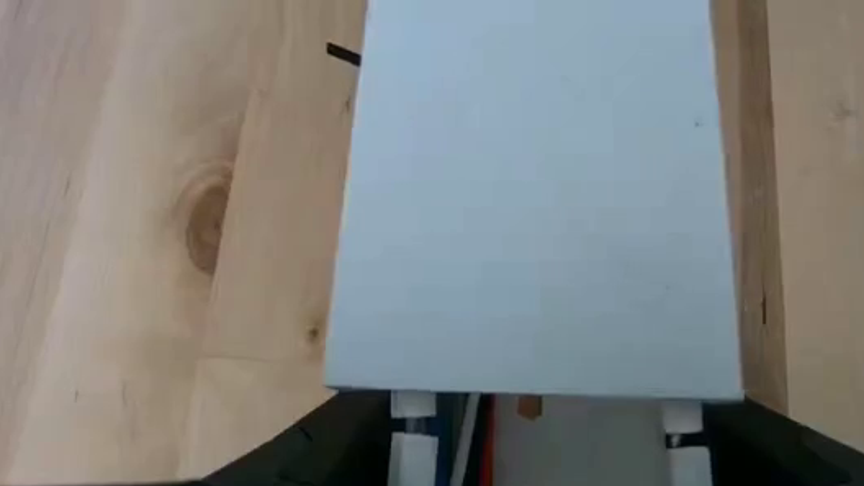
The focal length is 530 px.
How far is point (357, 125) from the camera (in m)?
0.079
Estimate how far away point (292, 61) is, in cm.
12.9
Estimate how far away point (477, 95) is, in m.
0.079
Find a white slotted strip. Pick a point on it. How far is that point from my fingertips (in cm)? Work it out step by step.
Where the fingertips would meet: pixel (536, 389), depth ~ 11.0 cm
White slotted strip: pixel (531, 192), depth ~ 7.6 cm
Ahead = object depth - fingertip depth = 7.6 - 11.0 = -3.4 cm
Right of the fingertips ~ -0.4 cm
Down from the fingertips ~ -3.4 cm
Straight-line distance = sqrt(ahead**2 + right**2 + down**2) = sqrt((-3.4)**2 + (-0.4)**2 + (-3.4)**2) = 4.8 cm
